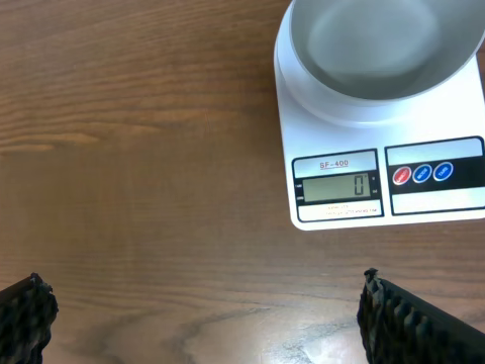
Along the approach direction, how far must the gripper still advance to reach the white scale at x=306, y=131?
Around 199 mm.
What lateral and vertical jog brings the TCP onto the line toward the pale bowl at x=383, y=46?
136 mm to the right and 56 mm up.
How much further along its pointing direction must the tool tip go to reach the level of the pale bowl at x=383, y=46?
Around 204 mm.
